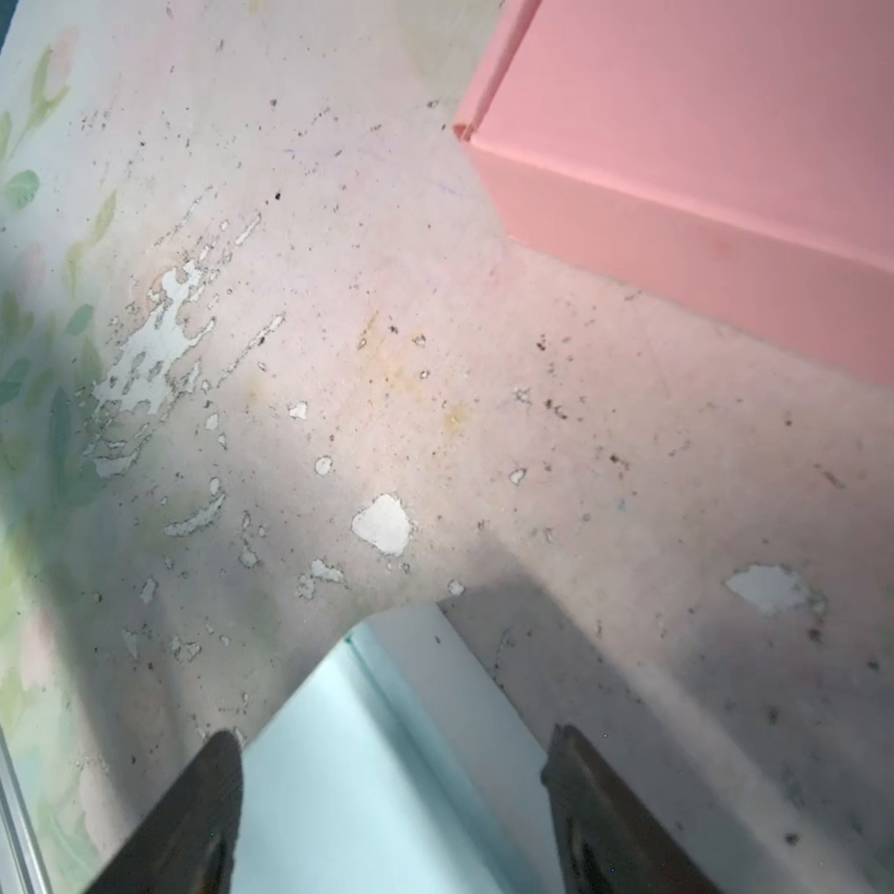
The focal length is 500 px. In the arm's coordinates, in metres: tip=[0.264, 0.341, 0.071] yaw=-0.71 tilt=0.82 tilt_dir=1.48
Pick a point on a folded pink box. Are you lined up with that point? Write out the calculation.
Folded pink box: at (781, 156)
Spot straight below the gripper: (475, 698)
Offset right in the image ≈ 0.071 m
Offset up in the image ≈ 0.095 m
Image right, in the arm's axes = (cos(yaw), sin(yaw)) = (cos(-0.71), sin(-0.71)) = (0.758, -0.652)
Image up, in the arm's axes = (-sin(yaw), cos(yaw)) = (0.652, 0.758)
Move = offset right × image right + offset up × image up = 0.071 × (0.758, -0.652) + 0.095 × (0.652, 0.758) = (0.116, 0.026) m
Goal = tip + move = (0.264, 0.341) + (0.116, 0.026) = (0.380, 0.367) m
Distance to move = √(0.116² + 0.026²) = 0.119 m
Lined up (within 0.02 m)? 0.119 ≥ 0.02, so no
